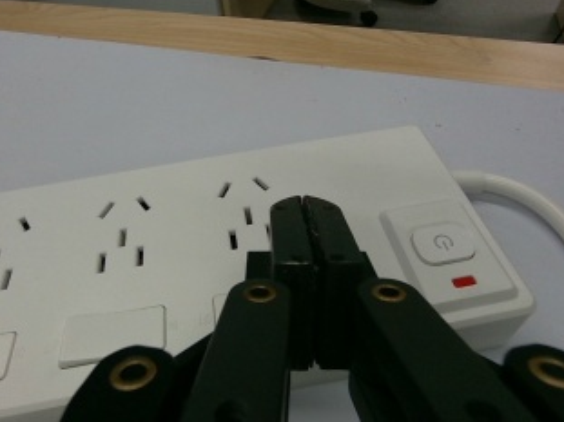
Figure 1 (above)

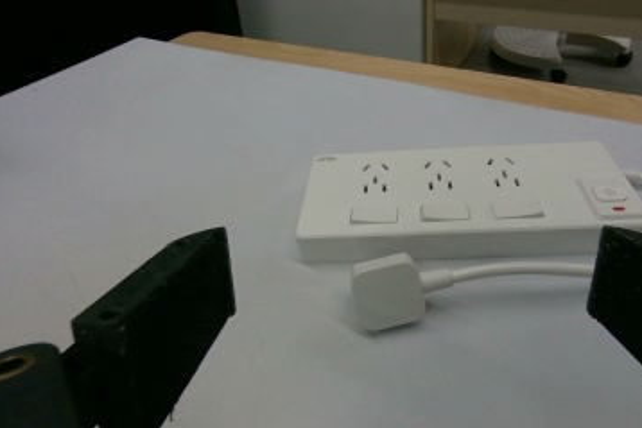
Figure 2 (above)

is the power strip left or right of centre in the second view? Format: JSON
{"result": "right"}
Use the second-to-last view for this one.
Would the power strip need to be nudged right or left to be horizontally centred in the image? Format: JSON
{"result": "right"}
